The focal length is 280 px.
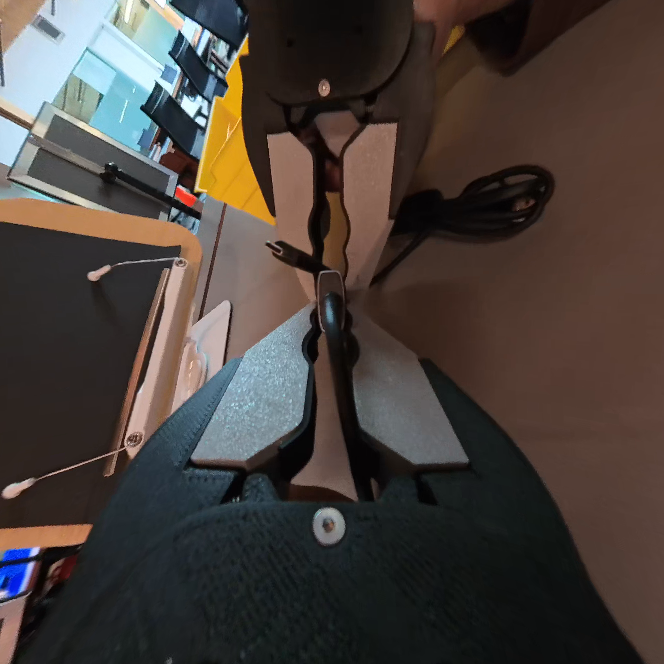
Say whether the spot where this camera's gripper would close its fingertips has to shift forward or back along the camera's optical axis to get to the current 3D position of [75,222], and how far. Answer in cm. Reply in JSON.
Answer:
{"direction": "forward", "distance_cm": 17.5}

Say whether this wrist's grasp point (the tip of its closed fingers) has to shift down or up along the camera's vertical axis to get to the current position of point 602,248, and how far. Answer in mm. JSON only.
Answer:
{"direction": "up", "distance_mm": 23}

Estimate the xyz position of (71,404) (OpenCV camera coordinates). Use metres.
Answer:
(-0.237, 0.066, 0.254)

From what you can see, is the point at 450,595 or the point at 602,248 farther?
the point at 602,248

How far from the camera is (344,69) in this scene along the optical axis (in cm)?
11.9

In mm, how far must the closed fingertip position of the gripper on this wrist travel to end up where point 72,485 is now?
270

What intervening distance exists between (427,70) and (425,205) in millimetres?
80

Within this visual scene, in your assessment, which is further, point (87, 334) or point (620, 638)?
point (87, 334)

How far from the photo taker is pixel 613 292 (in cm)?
11.9

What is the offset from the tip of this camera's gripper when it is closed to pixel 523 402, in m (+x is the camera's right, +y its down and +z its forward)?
(0.090, 0.048, -0.022)

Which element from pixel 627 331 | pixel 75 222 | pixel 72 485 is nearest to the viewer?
pixel 627 331

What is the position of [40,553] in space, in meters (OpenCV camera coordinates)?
(-1.448, 1.102, 1.386)

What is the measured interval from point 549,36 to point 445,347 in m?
0.205

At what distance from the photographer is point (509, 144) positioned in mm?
172

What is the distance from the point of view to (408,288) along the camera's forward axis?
0.196 metres

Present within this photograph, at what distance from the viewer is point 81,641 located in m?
0.038

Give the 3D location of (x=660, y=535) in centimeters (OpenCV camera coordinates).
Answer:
(11.0, 6.8, 9.4)

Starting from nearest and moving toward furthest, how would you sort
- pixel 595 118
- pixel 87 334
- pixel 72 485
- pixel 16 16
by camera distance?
pixel 595 118 → pixel 72 485 → pixel 87 334 → pixel 16 16

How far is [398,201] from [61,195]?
35.54 inches

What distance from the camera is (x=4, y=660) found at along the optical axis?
0.451 metres

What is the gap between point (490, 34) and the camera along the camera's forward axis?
0.665ft

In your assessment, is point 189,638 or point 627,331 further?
point 627,331

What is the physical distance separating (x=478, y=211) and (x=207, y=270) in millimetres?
520

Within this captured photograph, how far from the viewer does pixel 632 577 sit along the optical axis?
95 mm

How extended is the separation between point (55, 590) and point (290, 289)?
2.403m

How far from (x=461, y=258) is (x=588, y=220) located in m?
0.059

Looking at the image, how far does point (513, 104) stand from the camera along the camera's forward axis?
0.584ft
